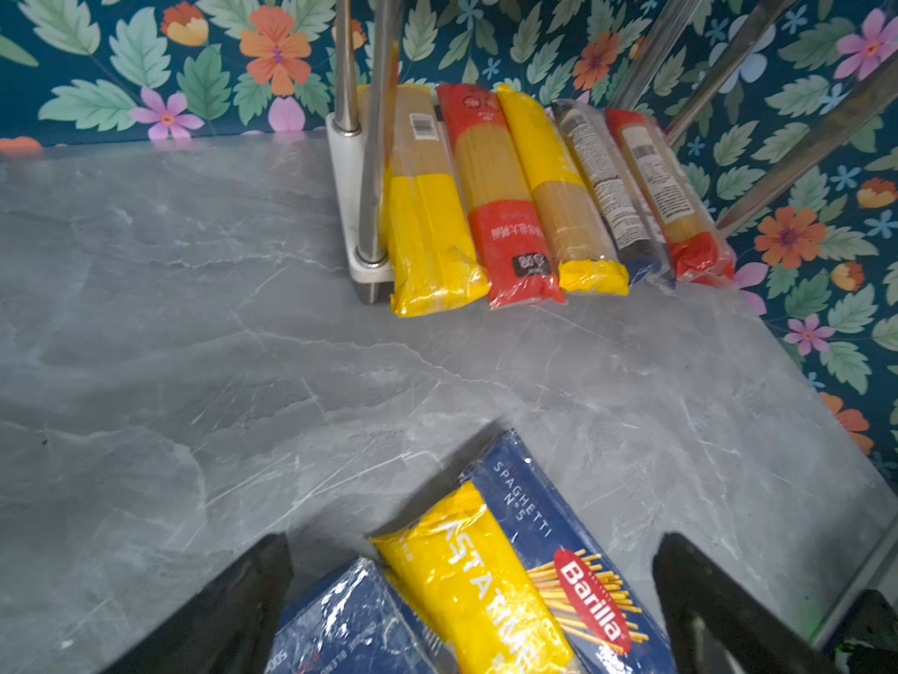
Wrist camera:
The left-right offset of the Barilla pack at pixel x=618, y=640 with respect to the end effector is eleven centimetres right.
For the fingertips to be even with the yellow spaghetti bag at pixel x=454, y=560, the arm must advance twelve centimetres.
The axial distance from the jaws to the Barilla pack at pixel x=618, y=640 is ten centimetres.
In the tool frame, the yellow spaghetti bag at pixel x=454, y=560's up/down displacement from the approach line is eighteen centimetres down.
Relative to the end effector, the yellow spaghetti bag at pixel x=454, y=560 falls on the left.
